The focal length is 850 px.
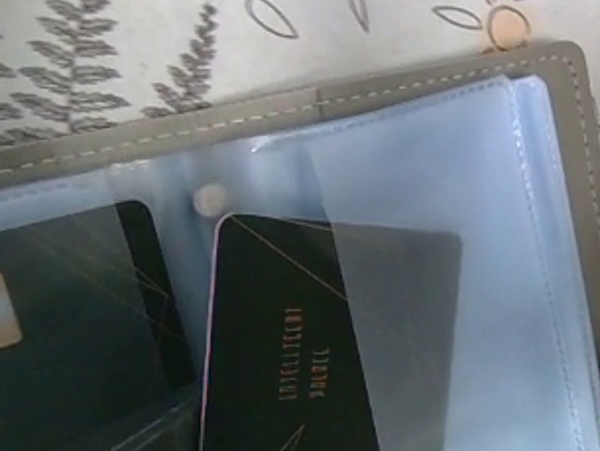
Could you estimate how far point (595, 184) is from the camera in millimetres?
176

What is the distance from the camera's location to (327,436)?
140 mm

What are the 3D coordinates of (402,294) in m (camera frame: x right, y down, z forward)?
(0.018, 0.012, 0.149)

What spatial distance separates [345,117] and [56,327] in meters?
0.06

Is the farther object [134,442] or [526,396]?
[526,396]

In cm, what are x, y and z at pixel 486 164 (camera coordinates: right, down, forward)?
(3.6, -1.2, 15.9)

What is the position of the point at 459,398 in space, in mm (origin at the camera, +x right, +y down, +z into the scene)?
(30, 33, 157)

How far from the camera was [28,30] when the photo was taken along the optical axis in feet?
0.47

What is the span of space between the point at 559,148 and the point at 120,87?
85 millimetres

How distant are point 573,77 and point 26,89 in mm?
103

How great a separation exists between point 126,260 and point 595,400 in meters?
0.10

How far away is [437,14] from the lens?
16.4cm

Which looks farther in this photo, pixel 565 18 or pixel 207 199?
pixel 565 18

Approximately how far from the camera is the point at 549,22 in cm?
17.1

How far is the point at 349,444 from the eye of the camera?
14.2 cm

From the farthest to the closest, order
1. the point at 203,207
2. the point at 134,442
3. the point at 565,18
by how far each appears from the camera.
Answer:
the point at 565,18
the point at 203,207
the point at 134,442

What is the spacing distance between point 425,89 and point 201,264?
0.05 meters

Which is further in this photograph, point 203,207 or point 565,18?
point 565,18

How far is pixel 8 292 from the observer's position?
0.14 m

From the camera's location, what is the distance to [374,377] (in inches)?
5.71

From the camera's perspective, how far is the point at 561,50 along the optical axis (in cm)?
17.2

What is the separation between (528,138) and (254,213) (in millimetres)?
56

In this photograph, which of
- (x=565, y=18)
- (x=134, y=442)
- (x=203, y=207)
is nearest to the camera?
(x=134, y=442)
